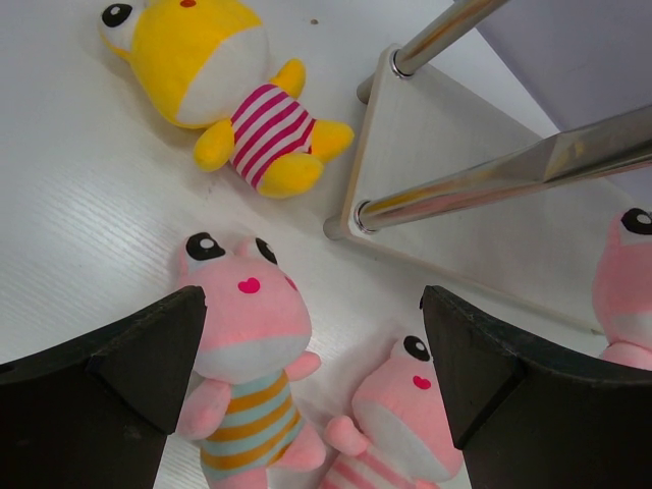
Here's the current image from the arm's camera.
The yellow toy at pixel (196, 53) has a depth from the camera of 28.0 cm.
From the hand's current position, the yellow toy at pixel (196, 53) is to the left.
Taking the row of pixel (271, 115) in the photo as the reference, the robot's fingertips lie below it.
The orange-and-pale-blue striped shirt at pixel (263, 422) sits 17.7 cm from the gripper's fingertips.
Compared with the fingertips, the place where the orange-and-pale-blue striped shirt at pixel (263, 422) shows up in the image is lower.
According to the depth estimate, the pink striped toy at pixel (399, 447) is 33.2 cm from the camera.
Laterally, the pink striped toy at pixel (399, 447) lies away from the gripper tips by 6.5 cm to the right.
